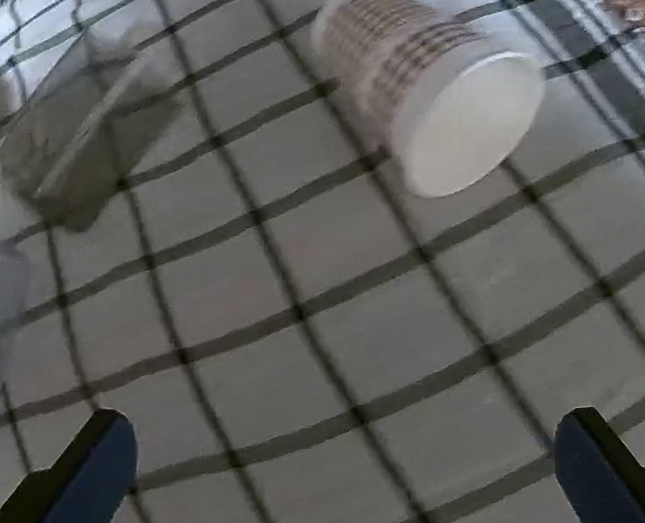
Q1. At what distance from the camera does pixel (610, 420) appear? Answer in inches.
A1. about 7.6in

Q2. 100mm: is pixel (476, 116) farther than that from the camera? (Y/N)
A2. Y

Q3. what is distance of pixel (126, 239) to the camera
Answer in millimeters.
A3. about 271mm

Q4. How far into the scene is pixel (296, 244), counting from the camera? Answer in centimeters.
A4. about 24.9cm

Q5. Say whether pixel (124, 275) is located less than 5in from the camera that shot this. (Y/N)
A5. N

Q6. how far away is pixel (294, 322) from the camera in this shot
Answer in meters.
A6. about 0.237m

